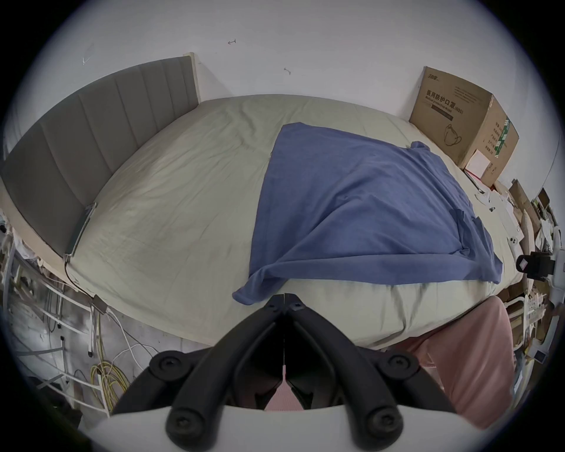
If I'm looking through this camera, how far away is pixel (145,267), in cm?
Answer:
About 18.7 centimetres.
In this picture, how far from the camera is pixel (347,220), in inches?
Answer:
It's 9.2 inches away.
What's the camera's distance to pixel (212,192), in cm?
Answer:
Pixel (212,192) sits about 27.8 centimetres away.
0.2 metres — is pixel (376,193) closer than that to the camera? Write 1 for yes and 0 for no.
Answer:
0
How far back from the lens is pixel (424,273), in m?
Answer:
I'd estimate 0.184 metres.
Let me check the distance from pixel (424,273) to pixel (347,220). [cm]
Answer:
The distance is about 14.7 centimetres.
